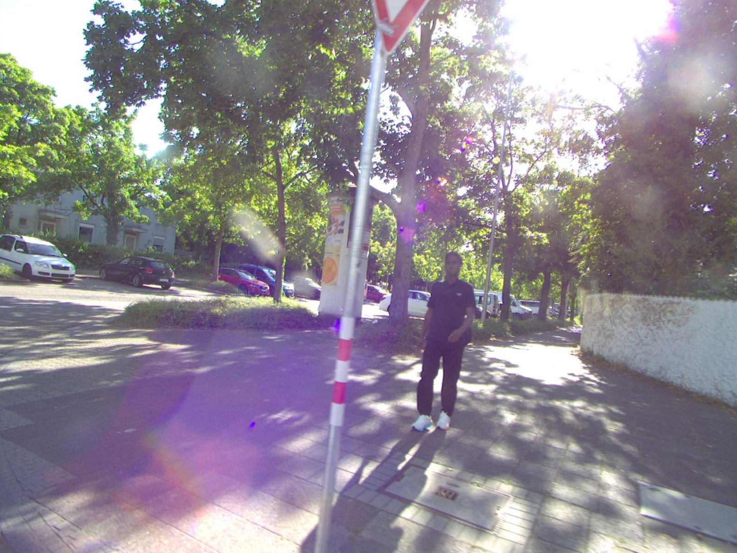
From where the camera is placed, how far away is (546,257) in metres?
25.1

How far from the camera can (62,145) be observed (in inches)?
954

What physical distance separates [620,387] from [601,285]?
19.9 ft

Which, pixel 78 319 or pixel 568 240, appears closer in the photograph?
pixel 78 319

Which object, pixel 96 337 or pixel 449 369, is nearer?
pixel 449 369

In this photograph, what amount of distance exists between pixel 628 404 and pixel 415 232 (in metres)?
5.06

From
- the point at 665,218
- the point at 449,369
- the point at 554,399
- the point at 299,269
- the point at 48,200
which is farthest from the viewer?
the point at 299,269

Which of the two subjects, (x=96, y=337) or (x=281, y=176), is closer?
(x=96, y=337)

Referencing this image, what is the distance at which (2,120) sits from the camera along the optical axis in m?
17.0

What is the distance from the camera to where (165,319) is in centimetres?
964

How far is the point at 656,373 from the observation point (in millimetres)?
8644

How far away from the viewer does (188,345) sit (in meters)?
7.64

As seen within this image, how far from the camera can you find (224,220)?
25.6 metres

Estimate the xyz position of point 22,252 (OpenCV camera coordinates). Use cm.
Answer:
(-1357, -89, 1751)

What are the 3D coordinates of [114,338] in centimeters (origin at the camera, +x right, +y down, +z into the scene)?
(-447, 105, 785)

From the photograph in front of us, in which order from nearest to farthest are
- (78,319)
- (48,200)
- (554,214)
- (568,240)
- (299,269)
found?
1. (78,319)
2. (568,240)
3. (554,214)
4. (48,200)
5. (299,269)

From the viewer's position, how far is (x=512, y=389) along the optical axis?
6.73 metres

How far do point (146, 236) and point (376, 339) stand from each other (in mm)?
39203

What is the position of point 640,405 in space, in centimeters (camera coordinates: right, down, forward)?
(385, 177, 650)

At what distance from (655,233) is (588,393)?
533 centimetres

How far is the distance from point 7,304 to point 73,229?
31.0 metres

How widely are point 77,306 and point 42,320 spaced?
2.76 metres

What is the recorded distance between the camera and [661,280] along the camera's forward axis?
10.2 m
